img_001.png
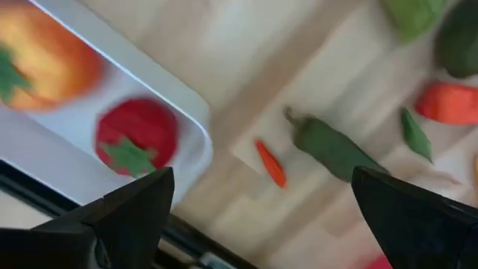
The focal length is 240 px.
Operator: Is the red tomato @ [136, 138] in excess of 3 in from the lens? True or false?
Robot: True.
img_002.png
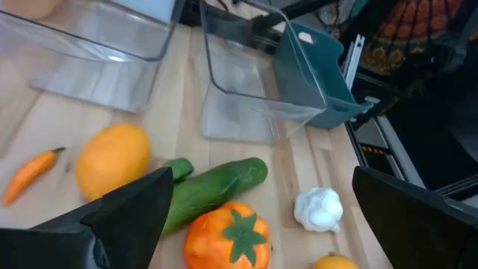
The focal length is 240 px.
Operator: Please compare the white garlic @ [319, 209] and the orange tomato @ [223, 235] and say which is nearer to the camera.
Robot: orange tomato
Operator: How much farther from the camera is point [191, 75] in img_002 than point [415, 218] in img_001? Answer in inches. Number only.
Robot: 12.3
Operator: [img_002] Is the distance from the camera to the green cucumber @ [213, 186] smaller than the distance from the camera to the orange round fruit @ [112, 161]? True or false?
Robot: False.
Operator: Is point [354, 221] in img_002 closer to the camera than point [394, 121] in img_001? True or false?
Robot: False.
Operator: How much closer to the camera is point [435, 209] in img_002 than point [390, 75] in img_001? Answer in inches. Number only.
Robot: 6.2
